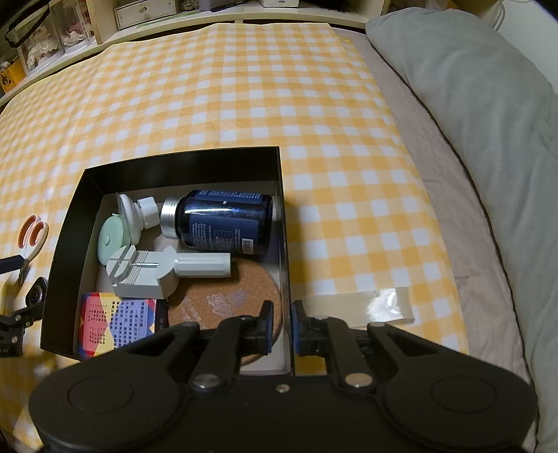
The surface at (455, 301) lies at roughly 0.223 metres from the camera.
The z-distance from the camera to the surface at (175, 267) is 0.190 metres.
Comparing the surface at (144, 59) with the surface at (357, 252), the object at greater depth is the surface at (144, 59).
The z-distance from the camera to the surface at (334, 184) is 0.271 metres.
